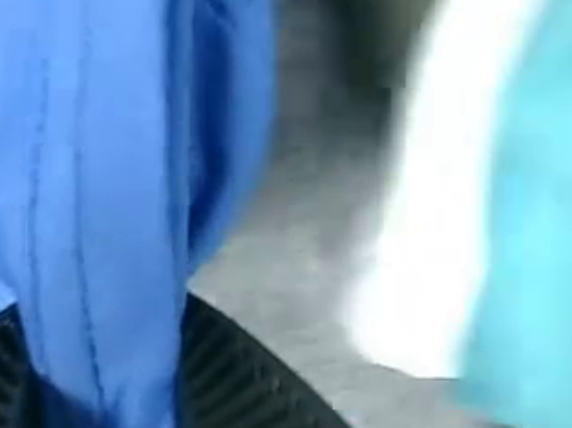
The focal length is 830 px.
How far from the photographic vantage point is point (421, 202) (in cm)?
17.0

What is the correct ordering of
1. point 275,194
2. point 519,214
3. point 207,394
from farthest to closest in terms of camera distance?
point 275,194 > point 519,214 > point 207,394

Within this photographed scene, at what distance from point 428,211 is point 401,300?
19mm

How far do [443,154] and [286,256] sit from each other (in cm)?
5.2

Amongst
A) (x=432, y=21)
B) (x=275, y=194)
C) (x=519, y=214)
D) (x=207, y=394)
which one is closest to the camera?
(x=207, y=394)

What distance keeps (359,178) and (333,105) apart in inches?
0.73

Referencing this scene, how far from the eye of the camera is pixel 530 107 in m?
0.156

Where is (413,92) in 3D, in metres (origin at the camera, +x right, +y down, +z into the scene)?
(0.025, -0.025, 0.173)

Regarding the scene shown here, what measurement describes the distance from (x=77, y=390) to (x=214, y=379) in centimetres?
2.0

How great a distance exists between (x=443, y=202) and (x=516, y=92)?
0.080ft

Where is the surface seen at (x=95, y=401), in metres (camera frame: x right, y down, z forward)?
(-0.026, 0.026, 0.114)

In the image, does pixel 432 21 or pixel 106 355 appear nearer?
pixel 106 355

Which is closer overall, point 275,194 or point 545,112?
point 545,112

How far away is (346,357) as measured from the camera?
21.4cm

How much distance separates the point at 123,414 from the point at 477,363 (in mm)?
71

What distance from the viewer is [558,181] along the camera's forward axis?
5.91 inches

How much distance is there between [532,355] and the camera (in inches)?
5.76

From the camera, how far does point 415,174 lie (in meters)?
0.171

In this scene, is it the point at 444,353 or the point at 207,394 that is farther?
the point at 444,353

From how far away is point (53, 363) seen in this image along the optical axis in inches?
4.42

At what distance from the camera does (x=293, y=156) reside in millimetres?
196

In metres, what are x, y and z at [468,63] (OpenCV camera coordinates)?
(0.034, -0.029, 0.165)

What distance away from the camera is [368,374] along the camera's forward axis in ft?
0.709
